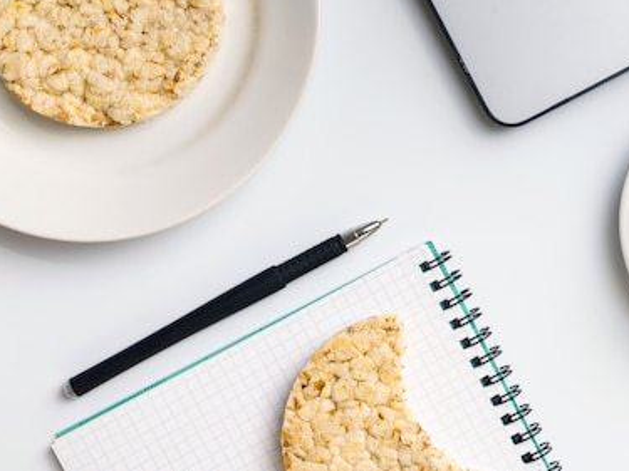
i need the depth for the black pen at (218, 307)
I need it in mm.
I'd say 710mm.
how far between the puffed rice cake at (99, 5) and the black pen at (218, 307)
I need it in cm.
I'd say 12.6cm.
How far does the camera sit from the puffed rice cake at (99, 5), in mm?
It's 696mm away.
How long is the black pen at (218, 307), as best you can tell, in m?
Around 0.143m, longest side.
